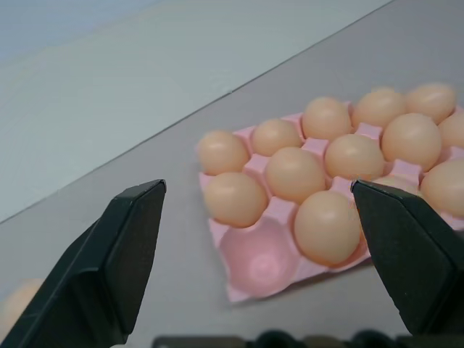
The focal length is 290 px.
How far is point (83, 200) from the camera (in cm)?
24.5
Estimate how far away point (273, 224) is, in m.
0.18
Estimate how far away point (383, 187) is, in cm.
9.0
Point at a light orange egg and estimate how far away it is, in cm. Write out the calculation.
Position in the image: (326, 119)
Endpoints: (301, 118), (349, 118)
Size in pixels = 349 - 301 = 48 px
Actual size ~ 3.7 cm
Distance = focal length * actual size / size in pixels = 290 * 3.7 / 48 = 22.4 cm
